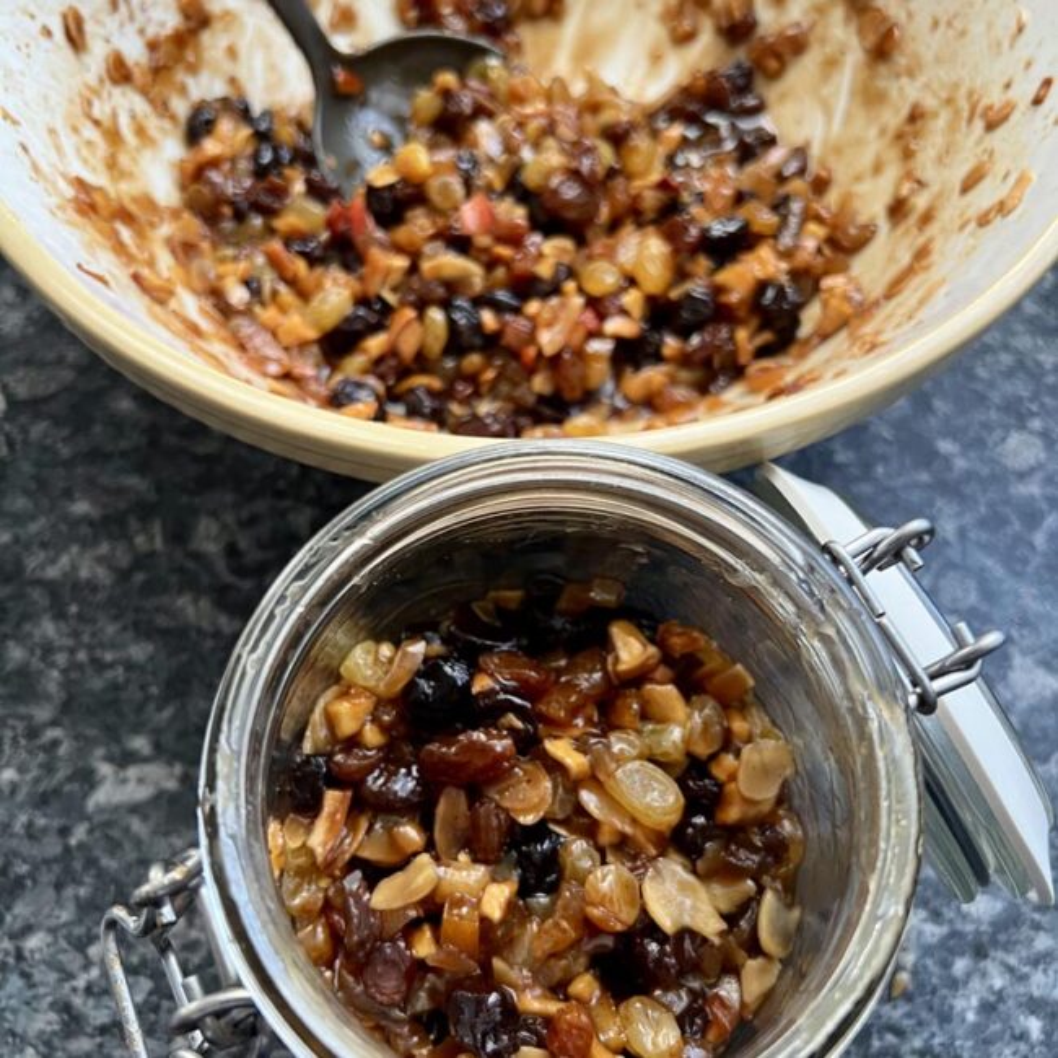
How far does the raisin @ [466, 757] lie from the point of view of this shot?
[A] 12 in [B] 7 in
A
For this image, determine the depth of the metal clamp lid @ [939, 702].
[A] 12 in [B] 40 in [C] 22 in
A
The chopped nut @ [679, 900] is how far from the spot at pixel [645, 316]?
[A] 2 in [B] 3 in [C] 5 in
C
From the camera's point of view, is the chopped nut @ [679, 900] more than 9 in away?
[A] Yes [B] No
A
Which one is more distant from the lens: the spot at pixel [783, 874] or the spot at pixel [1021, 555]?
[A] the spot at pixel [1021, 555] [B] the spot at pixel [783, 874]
A
